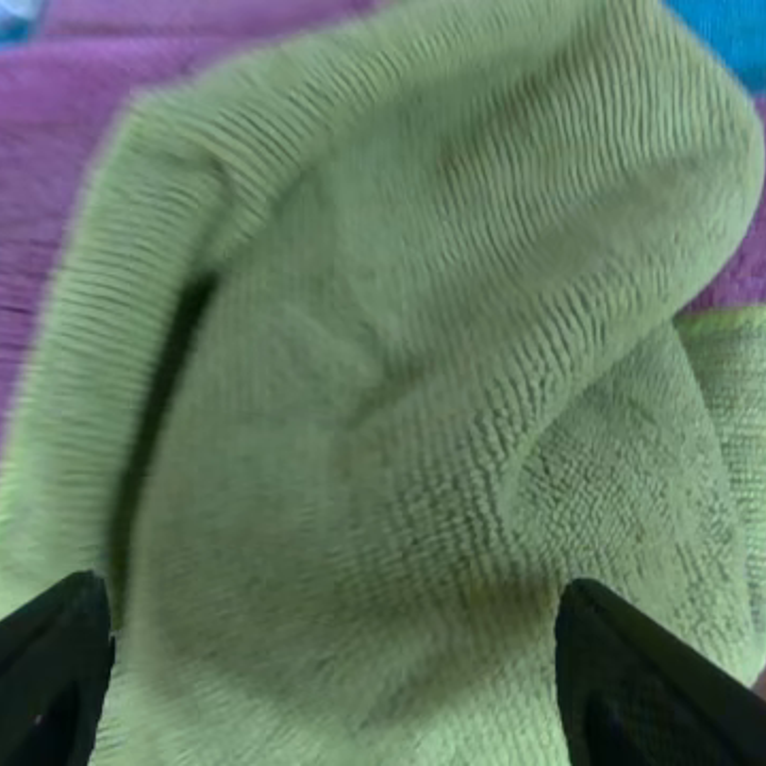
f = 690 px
Vertical direction from the tool axis to the cloth seen at (379, 418) in wrist view - Up.
the cloth seen at (379, 418) depth estimate - 4 inches.
